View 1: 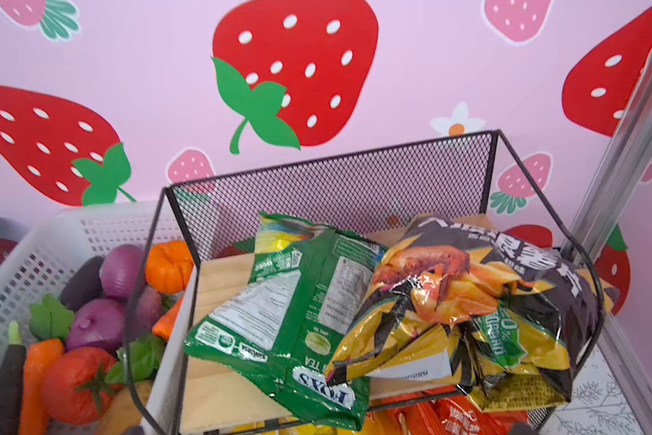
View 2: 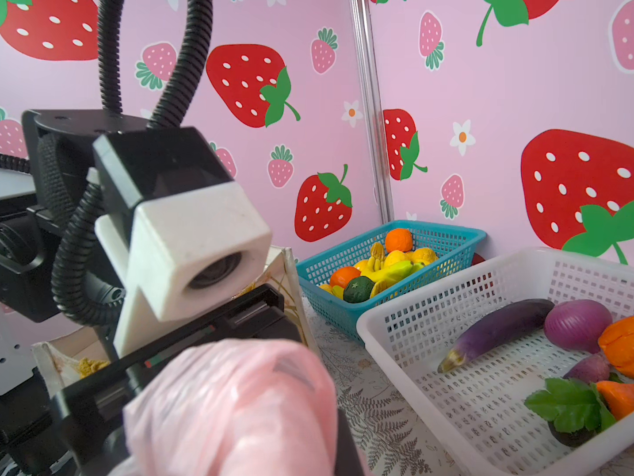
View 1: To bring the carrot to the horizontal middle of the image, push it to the right.
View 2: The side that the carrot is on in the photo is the right.
